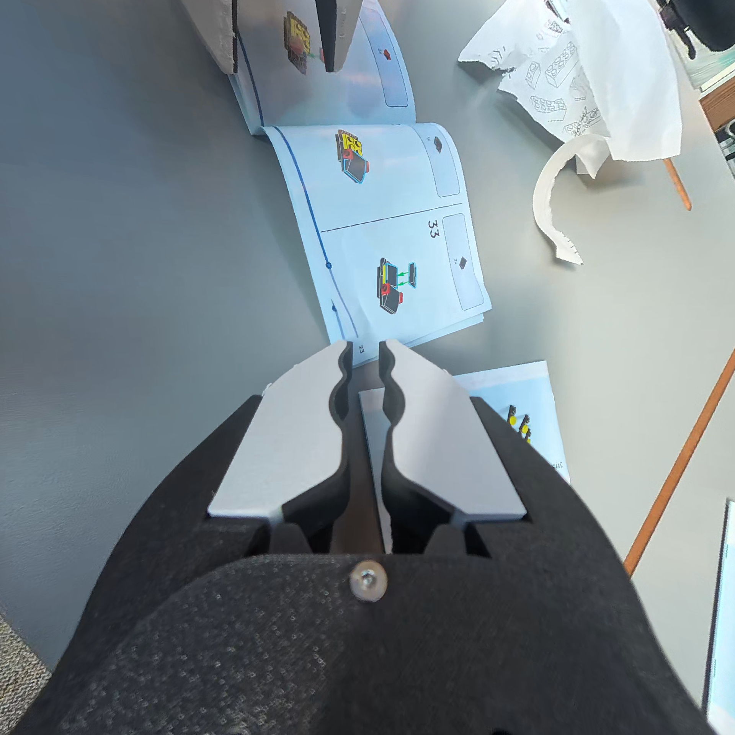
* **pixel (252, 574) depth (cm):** 5.0
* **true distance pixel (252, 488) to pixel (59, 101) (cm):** 17.1
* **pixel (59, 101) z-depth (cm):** 12.1
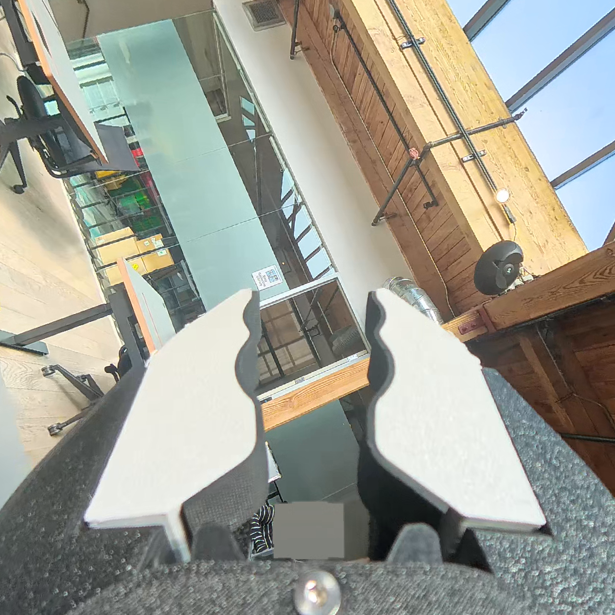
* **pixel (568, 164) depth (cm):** 345.0
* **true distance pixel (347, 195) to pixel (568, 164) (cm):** 216.9
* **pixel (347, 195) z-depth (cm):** 462.1
